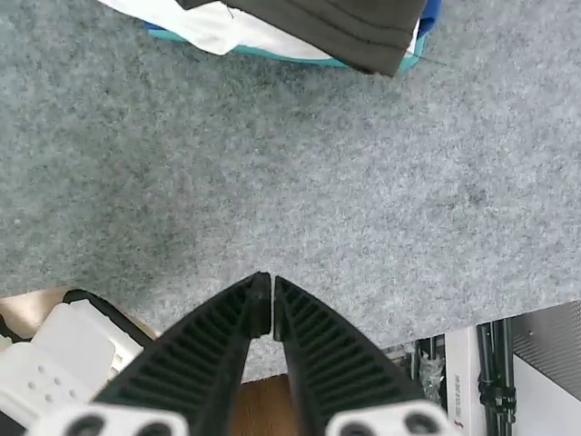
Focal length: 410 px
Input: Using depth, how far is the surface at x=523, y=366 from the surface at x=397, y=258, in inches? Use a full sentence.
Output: The surface at x=523, y=366 and the surface at x=397, y=258 sit about 38.7in from each other.
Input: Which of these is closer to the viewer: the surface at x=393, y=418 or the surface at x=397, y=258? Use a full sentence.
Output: Of the surface at x=397, y=258 and the surface at x=393, y=418, the one nearer the lens is the surface at x=393, y=418.
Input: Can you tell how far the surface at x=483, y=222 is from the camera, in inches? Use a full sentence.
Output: The distance from the camera to the surface at x=483, y=222 is 11.5in.
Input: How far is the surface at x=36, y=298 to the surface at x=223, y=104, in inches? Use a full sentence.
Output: The distance of the surface at x=36, y=298 from the surface at x=223, y=104 is about 6.2in.
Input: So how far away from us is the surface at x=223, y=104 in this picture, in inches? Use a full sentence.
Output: Seen from the camera, the surface at x=223, y=104 lies at a depth of 9.1in.
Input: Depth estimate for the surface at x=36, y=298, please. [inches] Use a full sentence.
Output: The z-distance from the camera to the surface at x=36, y=298 is 9.4in.
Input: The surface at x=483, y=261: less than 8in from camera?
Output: No
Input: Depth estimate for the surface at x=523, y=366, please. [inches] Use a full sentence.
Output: Looking through the camera, the surface at x=523, y=366 is about 41.4in away.
